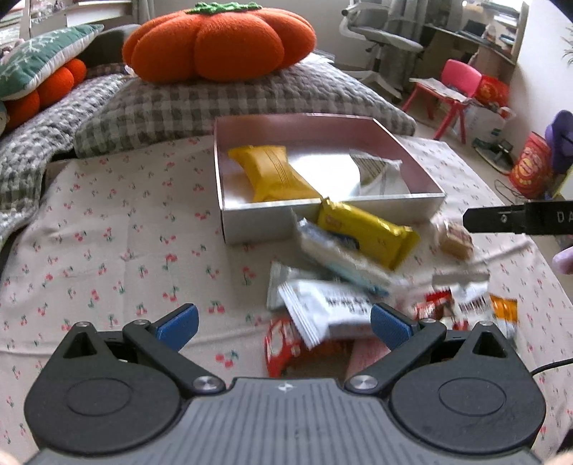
From the viewpoint, the cherry-print cloth at (125, 229) is farther than pixel (313, 362) by approximately 0.07 meters.
Pixel (357, 131) and the pink box at (263, 223) differ in depth, and the closer of them is the pink box at (263, 223).
Looking through the camera, pixel (458, 75) is about 1.13 meters away.
Pixel (100, 322) sits 0.19 meters from the camera.
As the crow flies, the pink box at (263, 223) to the cherry-print cloth at (125, 229) is 0.15 meters.
The vector from pixel (100, 322) to pixel (383, 251) has a length of 0.25 meters.
The distance between the lens and pixel (387, 293) is 0.19 meters.
